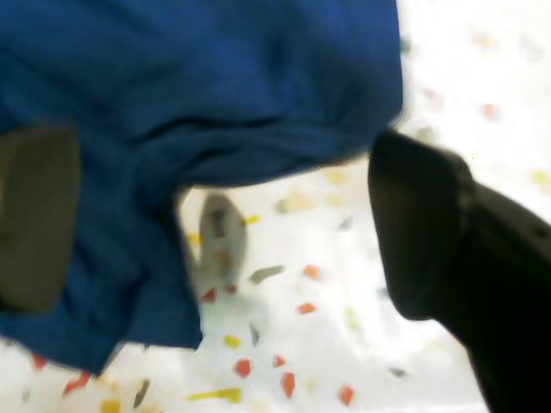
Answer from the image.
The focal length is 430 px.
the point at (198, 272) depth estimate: 22.3 cm.
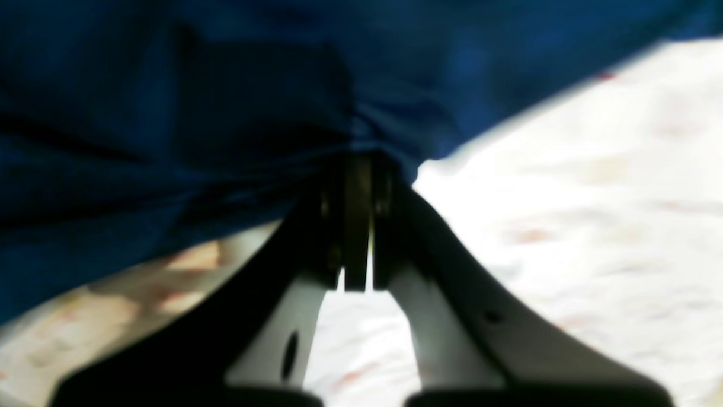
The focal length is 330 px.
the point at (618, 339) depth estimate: 15.9 cm.
